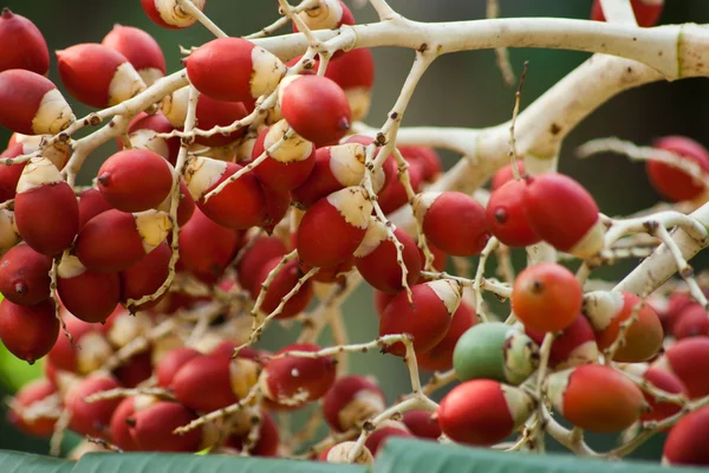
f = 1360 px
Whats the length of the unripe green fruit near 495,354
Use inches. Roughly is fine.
~1in

